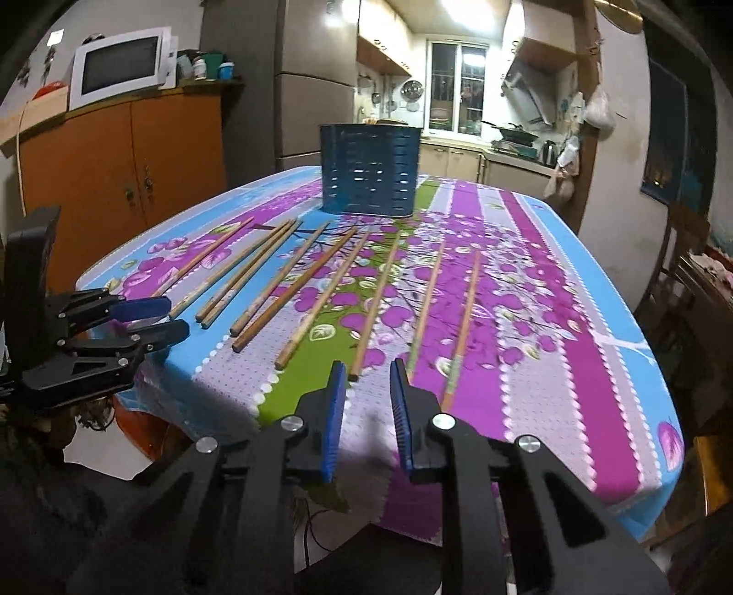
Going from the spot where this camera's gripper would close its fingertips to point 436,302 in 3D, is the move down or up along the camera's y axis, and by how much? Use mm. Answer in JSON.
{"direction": "up", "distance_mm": 37}

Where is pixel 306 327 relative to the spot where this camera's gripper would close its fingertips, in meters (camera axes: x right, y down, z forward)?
(-0.047, -0.018, 0.073)

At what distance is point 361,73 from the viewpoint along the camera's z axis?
2.28 metres

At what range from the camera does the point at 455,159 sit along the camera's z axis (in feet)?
9.12

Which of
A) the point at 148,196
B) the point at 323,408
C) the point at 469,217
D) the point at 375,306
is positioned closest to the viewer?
the point at 323,408

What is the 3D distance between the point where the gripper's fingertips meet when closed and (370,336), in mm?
74

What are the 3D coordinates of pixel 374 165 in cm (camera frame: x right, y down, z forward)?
(0.9, -19.5, 36.8)

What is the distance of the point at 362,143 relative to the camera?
35.0 cm

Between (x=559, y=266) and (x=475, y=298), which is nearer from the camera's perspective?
(x=475, y=298)

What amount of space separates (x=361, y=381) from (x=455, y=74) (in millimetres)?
4024

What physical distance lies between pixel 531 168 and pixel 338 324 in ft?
5.83

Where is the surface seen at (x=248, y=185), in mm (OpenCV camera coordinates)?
(-313, -307, 644)

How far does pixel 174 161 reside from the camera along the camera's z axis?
2.407ft

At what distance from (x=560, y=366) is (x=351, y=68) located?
1556mm

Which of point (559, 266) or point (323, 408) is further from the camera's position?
point (559, 266)

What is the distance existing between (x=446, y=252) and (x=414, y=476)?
11.26 inches

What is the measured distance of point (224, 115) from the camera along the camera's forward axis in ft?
3.04

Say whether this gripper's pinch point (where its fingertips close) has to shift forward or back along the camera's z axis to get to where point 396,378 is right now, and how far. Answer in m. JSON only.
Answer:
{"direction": "back", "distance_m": 0.020}

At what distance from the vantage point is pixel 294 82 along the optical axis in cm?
81.3

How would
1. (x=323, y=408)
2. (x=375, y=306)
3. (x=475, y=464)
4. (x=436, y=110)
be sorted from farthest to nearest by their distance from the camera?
(x=436, y=110) > (x=375, y=306) > (x=323, y=408) > (x=475, y=464)

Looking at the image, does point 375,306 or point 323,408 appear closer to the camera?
point 323,408

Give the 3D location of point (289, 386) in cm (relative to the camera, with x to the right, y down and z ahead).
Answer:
(-4.8, 5.1, 16.2)

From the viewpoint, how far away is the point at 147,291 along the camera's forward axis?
0.792 ft

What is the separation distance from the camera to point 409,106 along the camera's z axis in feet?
9.66

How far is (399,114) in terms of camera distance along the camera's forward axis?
3.04 m

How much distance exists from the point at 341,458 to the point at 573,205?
5.674 ft

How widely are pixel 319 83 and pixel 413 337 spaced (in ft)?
4.07
